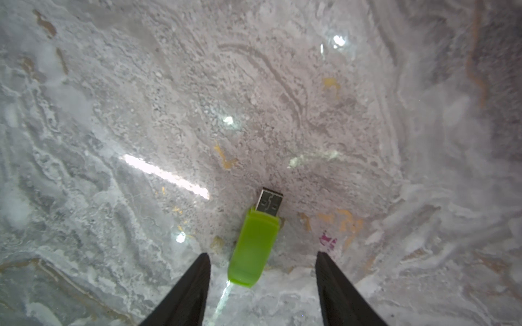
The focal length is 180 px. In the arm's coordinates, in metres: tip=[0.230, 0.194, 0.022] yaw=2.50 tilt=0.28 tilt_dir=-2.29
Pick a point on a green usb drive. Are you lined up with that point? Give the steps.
Green usb drive: pixel (254, 247)
Going straight down, the gripper lands at: (262, 258)
Gap right in the image ≈ -0.004 m
Gap up in the image ≈ 0.006 m
Image right, in the arm's axes = (cos(yaw), sin(yaw)) = (cos(2.50), sin(2.50)) = (-0.801, 0.598)
Image up, in the arm's axes = (-sin(yaw), cos(yaw)) = (-0.598, -0.801)
Move = gap right · image right + gap up · image up = -0.004 · (-0.801, 0.598) + 0.006 · (-0.598, -0.801) = (0.000, -0.007) m
Goal = tip + move = (0.230, 0.194) + (0.000, -0.007) = (0.230, 0.187) m
Distance to move = √(0.000² + (-0.007)²) = 0.007 m
Lined up (within 0.02 m)? 0.007 < 0.02, so yes
